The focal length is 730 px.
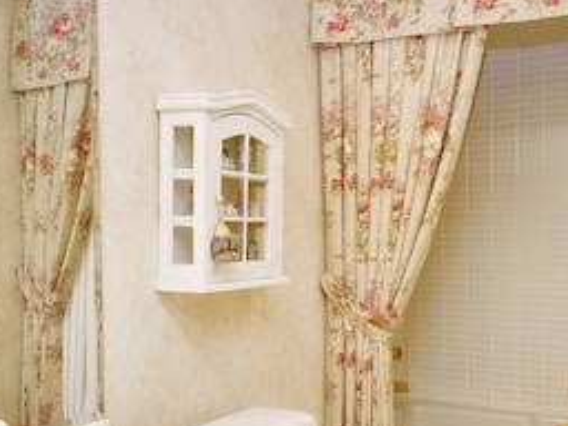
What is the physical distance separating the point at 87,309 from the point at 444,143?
1381 millimetres

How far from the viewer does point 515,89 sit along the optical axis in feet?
11.0

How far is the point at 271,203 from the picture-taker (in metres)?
2.09

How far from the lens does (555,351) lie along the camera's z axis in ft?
10.5

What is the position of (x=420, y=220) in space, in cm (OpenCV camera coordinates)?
(46, 3, 246)

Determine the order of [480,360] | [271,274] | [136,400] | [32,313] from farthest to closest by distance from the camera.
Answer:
[480,360]
[271,274]
[136,400]
[32,313]

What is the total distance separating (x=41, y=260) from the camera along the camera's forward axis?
4.78 feet

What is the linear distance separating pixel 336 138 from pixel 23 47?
1.37 m

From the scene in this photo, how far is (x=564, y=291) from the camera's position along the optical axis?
126 inches

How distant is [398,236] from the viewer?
8.14 feet

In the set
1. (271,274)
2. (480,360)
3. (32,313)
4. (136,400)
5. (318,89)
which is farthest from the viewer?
(480,360)

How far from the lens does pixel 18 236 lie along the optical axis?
141cm

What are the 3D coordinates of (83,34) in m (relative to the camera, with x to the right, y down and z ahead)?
(-0.43, -0.38, 1.57)

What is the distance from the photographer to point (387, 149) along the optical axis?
2511 millimetres

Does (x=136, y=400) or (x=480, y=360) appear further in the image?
(x=480, y=360)

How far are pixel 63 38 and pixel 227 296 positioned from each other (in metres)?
0.89

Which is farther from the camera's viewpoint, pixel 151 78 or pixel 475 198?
pixel 475 198

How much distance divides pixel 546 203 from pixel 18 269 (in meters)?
2.49

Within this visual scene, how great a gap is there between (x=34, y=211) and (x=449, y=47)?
1.52 metres

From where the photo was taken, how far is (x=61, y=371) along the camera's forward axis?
1.48 metres

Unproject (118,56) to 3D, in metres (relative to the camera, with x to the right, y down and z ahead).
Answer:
(-0.38, -0.36, 1.69)

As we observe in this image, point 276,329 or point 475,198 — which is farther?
point 475,198

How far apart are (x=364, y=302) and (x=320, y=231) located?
0.31 m
